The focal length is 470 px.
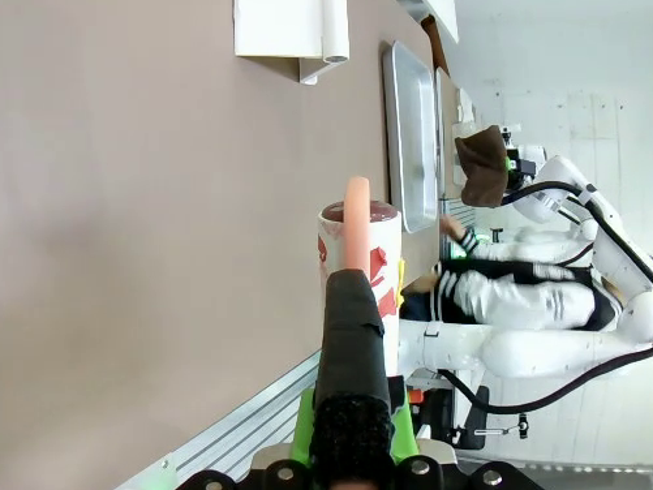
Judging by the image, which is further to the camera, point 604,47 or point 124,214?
point 604,47

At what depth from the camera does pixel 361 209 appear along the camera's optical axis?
212 mm

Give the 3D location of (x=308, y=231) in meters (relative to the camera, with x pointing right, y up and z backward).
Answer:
(-0.022, 0.016, -0.561)

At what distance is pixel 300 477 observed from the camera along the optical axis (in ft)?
0.33

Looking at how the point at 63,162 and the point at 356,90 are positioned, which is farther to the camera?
the point at 356,90

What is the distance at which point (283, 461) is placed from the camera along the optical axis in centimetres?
10.7

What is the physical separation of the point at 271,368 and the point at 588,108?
3782 millimetres

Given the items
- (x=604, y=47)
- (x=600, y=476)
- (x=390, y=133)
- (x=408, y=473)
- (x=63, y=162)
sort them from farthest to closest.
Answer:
(x=600, y=476) > (x=604, y=47) > (x=390, y=133) > (x=63, y=162) > (x=408, y=473)

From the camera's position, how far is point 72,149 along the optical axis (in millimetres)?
270

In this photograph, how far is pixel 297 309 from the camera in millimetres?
541

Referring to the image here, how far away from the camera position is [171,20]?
0.34m

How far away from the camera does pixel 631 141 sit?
3.20 m

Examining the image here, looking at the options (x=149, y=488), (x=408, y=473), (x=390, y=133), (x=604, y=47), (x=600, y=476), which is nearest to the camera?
(x=408, y=473)

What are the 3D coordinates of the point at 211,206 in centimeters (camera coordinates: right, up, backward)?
(-9.9, 3.4, -40.1)

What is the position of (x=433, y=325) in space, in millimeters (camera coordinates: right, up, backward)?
(252, -187, -1085)

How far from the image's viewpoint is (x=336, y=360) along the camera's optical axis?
13.2cm

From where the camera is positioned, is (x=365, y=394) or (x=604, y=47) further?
(x=604, y=47)

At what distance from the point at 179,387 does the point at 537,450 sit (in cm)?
454.4

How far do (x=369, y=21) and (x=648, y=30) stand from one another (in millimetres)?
3624

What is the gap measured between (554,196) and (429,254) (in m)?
0.33

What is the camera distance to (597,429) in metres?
3.64

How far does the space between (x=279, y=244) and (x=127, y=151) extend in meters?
0.22

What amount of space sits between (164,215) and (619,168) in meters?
3.90
